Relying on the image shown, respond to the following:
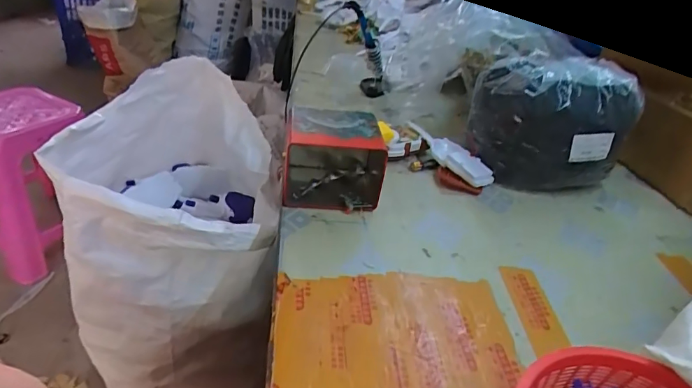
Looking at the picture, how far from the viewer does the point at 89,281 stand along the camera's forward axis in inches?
22.76

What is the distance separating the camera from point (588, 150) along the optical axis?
2.095 ft

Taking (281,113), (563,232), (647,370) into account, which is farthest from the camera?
(281,113)

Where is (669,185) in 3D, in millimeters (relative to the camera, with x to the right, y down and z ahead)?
(499, -12, 712)

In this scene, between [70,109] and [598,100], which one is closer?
[598,100]

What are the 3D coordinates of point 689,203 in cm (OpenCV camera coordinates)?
(50.4, 1.4, 67.7)

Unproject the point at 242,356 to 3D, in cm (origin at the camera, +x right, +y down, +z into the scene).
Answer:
(-16.7, 26.3, 74.3)

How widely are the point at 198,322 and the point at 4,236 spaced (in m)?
0.965

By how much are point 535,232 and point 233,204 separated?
0.489 m

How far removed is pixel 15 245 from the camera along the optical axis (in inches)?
49.48

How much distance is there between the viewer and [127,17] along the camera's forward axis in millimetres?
1540

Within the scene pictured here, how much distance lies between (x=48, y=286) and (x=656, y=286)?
4.963 ft

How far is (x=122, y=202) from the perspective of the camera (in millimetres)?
508

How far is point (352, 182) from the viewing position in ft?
2.245

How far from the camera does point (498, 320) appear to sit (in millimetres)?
469

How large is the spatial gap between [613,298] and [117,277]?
0.578 metres

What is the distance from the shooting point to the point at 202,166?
32.00 inches

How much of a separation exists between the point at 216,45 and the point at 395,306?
177.8 cm

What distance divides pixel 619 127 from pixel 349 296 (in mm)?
447

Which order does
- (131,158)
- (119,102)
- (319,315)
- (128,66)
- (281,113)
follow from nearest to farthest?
(319,315) < (119,102) < (131,158) < (128,66) < (281,113)

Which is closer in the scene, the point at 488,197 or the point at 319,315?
the point at 319,315

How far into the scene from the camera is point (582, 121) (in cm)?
61.8

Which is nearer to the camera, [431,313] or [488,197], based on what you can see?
[431,313]
